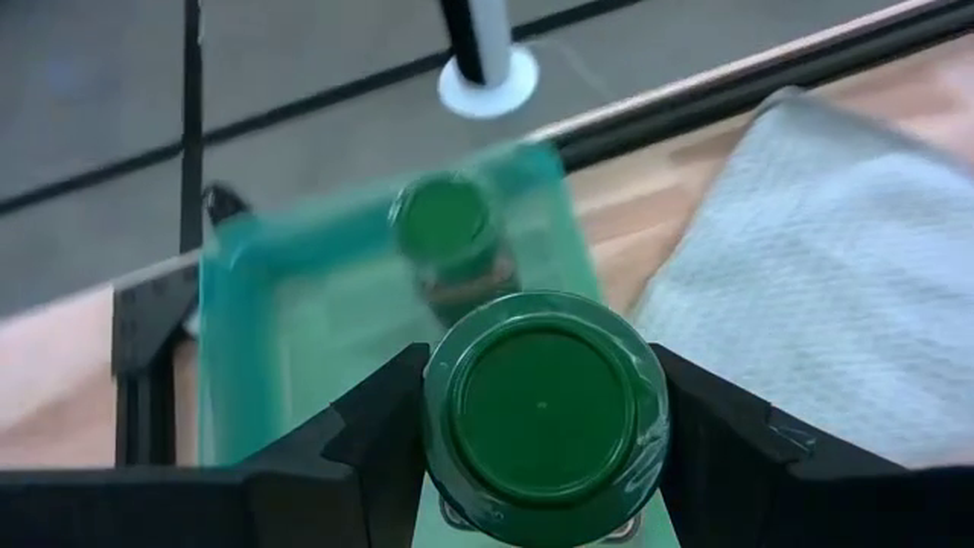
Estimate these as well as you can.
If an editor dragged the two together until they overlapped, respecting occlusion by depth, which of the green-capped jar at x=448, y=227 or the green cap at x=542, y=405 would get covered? the green-capped jar
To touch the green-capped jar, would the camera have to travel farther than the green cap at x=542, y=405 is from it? yes
